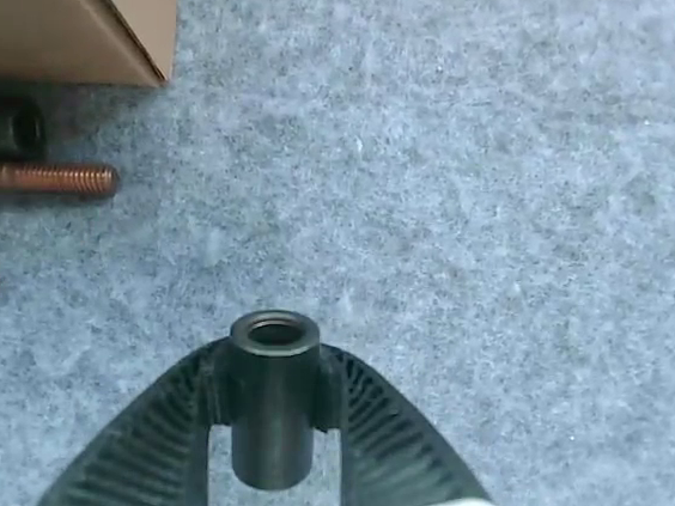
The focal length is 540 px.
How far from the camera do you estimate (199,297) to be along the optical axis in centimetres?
16.5

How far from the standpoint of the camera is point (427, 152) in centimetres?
16.8

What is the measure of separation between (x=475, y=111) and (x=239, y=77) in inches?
2.94

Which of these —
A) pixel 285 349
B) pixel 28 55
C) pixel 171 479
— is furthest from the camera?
pixel 28 55

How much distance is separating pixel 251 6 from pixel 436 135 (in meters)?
0.072

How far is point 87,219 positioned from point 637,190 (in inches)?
6.64

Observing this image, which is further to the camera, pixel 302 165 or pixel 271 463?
pixel 302 165

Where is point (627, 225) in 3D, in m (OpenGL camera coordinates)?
(0.088, 0.008, -0.164)

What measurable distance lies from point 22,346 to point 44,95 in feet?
0.259

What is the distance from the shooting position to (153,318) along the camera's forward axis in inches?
6.49

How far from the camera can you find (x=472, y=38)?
168mm

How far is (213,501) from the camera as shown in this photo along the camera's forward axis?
0.518 ft

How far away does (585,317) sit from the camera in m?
0.162

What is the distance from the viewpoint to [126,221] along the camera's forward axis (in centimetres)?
16.8

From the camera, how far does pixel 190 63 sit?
173mm

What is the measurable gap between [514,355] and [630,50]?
0.328 feet

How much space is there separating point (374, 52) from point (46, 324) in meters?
0.132

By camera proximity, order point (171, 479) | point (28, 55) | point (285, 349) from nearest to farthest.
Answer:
point (171, 479) → point (285, 349) → point (28, 55)

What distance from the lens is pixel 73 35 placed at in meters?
0.138

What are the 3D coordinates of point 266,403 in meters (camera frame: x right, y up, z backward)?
(-0.015, -0.031, -0.110)

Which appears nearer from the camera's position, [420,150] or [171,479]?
[171,479]

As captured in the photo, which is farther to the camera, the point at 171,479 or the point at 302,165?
the point at 302,165

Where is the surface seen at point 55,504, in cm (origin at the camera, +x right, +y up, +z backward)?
(-4.1, -3.6, -7.8)
